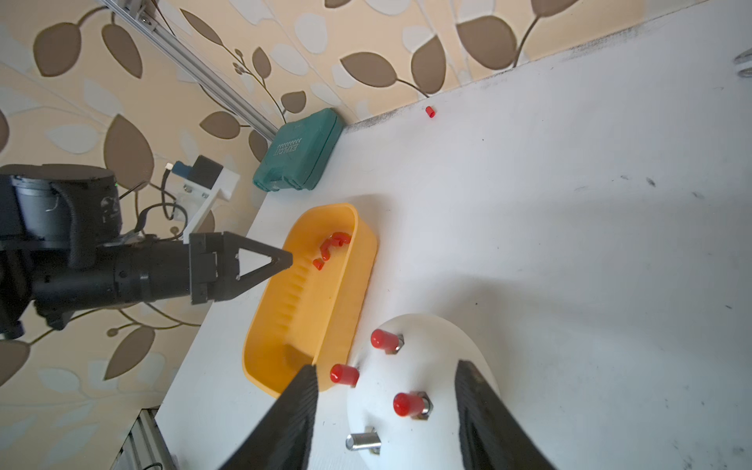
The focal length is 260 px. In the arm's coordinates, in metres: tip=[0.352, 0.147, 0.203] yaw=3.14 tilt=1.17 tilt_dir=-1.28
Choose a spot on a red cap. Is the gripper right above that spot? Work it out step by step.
Red cap: pixel (343, 374)
Going straight down, the gripper lands at: (511, 410)
Gap right in the image ≈ -0.083 m
Gap up in the image ≈ 0.017 m
Image right, in the arm's axes = (cos(yaw), sin(yaw)) = (cos(3.14), sin(3.14)) = (-1.000, 0.002)
Image up, in the arm's axes = (-sin(yaw), cos(yaw)) = (-0.002, -1.000)
Move = gap right × image right + gap up × image up = -0.083 × (-1.000, 0.002) + 0.017 × (-0.002, -1.000) = (0.083, -0.017) m
Target = tip + move = (0.352, 0.147) + (0.083, -0.017) = (0.435, 0.130) m
Length of the move = √(0.083² + (-0.017)²) = 0.085 m
Lined up (within 0.02 m)? 0.085 ≥ 0.02, so no
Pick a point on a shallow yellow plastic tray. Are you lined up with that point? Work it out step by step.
Shallow yellow plastic tray: pixel (301, 331)
Going straight down, the gripper lands at: (511, 410)
Gap right in the image ≈ -0.292 m
Gap up in the image ≈ 0.106 m
Image right, in the arm's axes = (cos(yaw), sin(yaw)) = (cos(3.14), sin(3.14)) = (-1.000, 0.002)
Image up, in the arm's axes = (-sin(yaw), cos(yaw)) = (-0.002, -1.000)
Move = gap right × image right + gap up × image up = -0.292 × (-1.000, 0.002) + 0.106 × (-0.002, -1.000) = (0.292, -0.107) m
Target = tip + move = (0.352, 0.147) + (0.292, -0.107) = (0.644, 0.040) m
Length of the move = √(0.292² + (-0.107)²) = 0.311 m
Lined up (within 0.02 m)? 0.311 ≥ 0.02, so no
